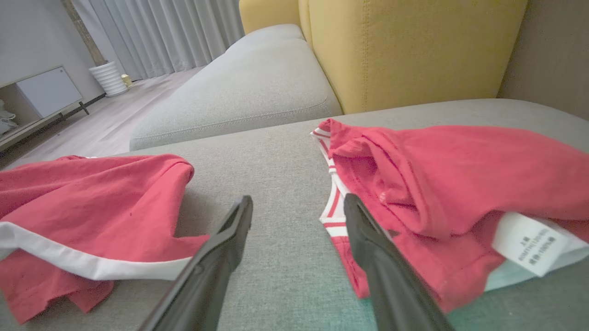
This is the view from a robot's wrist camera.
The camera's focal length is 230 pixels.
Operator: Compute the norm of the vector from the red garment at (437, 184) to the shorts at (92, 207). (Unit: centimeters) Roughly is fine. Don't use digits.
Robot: Twenty-four centimetres
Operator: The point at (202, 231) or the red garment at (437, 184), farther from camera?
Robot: The point at (202, 231)
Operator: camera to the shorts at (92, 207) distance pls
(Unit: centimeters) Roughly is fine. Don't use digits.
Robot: Sixteen centimetres
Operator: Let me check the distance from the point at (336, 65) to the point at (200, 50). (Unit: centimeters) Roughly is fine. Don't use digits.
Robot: Three hundred forty-three centimetres
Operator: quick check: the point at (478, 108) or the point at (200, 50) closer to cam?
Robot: The point at (478, 108)
